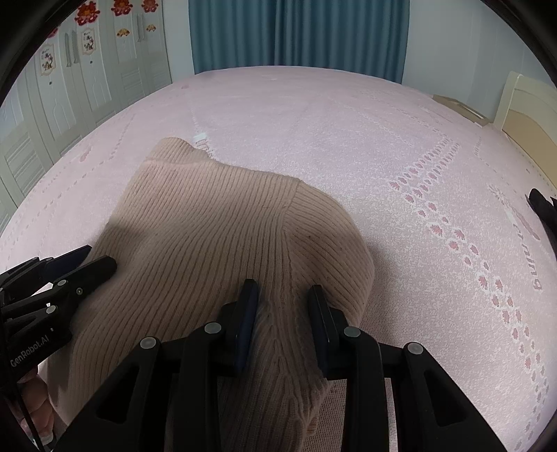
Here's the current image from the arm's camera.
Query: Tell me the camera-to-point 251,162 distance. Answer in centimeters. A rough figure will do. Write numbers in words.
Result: Twenty-five centimetres.
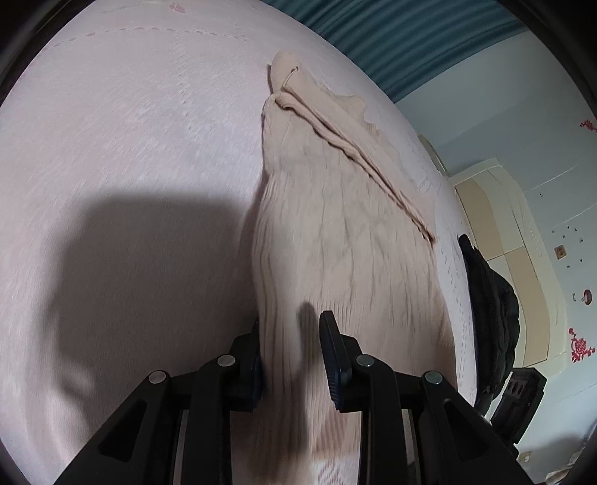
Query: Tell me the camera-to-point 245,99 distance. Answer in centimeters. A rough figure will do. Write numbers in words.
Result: Eighteen centimetres.
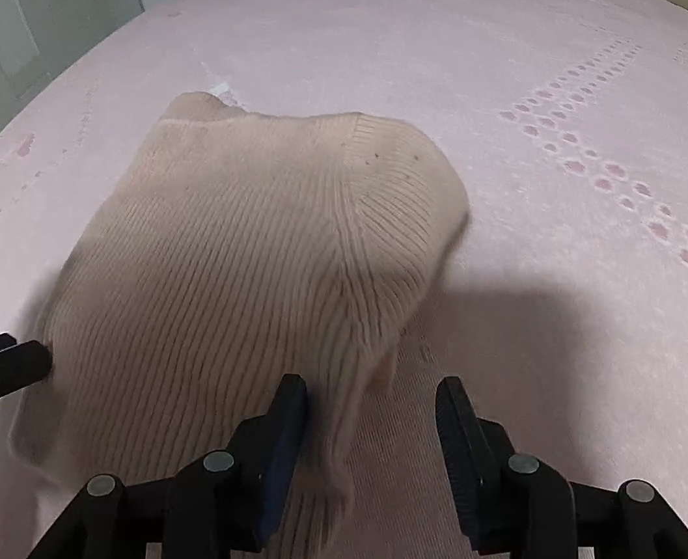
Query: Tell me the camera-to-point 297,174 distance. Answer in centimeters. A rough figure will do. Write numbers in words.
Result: Twenty-one centimetres.
